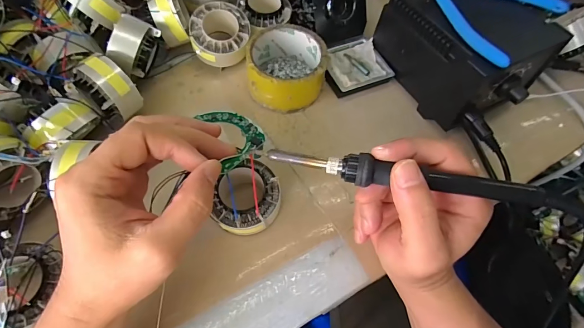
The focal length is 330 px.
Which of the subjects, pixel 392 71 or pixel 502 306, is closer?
pixel 392 71

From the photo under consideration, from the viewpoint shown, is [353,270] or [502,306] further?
[502,306]

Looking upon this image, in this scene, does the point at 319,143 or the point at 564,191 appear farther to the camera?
the point at 564,191

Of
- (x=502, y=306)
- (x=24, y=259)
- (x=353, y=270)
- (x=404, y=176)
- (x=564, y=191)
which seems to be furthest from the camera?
(x=564, y=191)

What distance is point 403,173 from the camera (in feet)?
0.67

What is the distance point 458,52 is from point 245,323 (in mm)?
307

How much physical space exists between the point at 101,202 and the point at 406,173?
0.572 feet

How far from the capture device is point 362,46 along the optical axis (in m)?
0.40

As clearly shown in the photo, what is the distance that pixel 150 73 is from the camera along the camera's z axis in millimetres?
391

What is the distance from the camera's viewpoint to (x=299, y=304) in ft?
0.93

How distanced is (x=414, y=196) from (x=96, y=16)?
341 mm

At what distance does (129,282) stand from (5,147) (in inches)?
7.61

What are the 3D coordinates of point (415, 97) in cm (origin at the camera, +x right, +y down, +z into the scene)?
(13.6, -7.4, 37.8)

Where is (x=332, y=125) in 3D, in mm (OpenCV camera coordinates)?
(44, -42, 370)

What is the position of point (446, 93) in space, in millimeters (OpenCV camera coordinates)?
(152, -69, 338)

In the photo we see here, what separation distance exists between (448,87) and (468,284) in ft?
1.23

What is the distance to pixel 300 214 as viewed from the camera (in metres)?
0.32

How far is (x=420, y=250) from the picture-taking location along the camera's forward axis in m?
0.20

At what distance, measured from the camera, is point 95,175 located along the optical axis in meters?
0.17

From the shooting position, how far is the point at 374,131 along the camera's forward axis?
0.37 m

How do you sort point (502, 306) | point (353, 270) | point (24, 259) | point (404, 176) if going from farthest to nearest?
point (502, 306) → point (353, 270) → point (24, 259) → point (404, 176)

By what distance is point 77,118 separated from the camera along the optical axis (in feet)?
0.97

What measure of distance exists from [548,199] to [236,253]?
72.4cm
